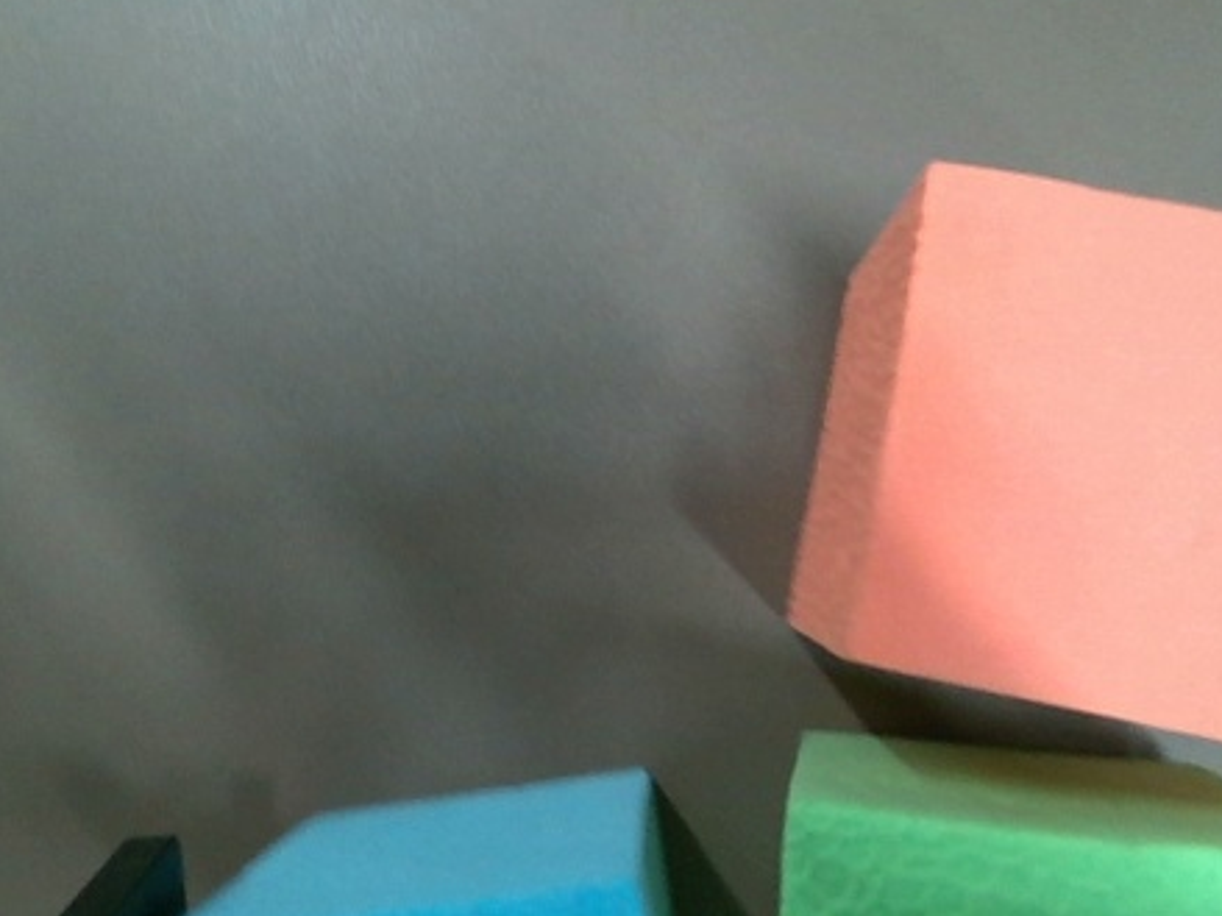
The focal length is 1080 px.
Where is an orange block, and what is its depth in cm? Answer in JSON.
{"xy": [1134, 469], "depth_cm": 11.8}
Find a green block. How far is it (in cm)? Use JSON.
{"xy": [1078, 897], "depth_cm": 12.3}
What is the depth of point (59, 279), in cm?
19.8
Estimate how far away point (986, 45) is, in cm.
18.4
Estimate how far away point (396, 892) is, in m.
0.128
